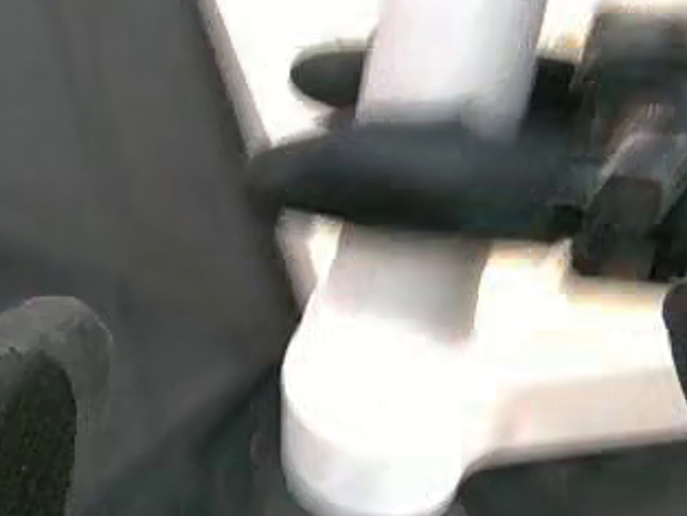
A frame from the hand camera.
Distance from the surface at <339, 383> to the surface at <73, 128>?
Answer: 0.229 m
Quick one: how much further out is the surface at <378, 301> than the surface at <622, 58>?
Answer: 0.061 m
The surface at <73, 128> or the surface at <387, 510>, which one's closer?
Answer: the surface at <387, 510>
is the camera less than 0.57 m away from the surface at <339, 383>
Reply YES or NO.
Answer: YES
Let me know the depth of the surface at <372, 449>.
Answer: 0.264 m
